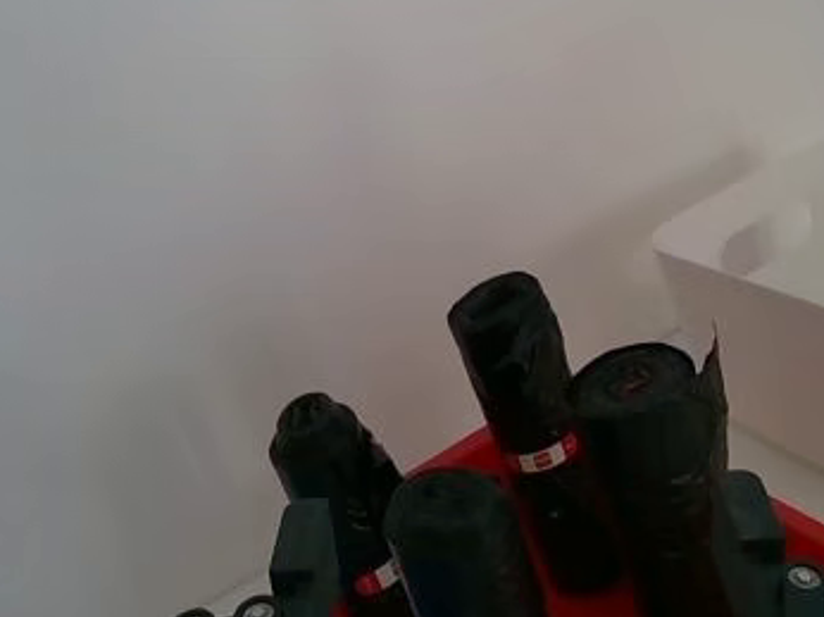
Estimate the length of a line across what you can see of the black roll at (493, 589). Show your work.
True span: about 3.8 cm
Endpoints: (418, 615), (535, 576)
Apparent span = sqrt((535 - 418)^2 + (615 - 576)^2) = 123 px
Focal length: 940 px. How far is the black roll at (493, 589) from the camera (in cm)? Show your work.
Distance from the camera = focal length * true span / apparent span = 940 * 3.8 / 123 = 29.0 cm
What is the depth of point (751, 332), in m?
0.47
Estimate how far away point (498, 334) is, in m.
0.39
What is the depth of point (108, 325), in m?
0.48
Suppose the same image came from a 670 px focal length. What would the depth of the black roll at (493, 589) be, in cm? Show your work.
Distance from the camera = focal length * true span / apparent span = 670 * 3.8 / 123 = 20.7 cm
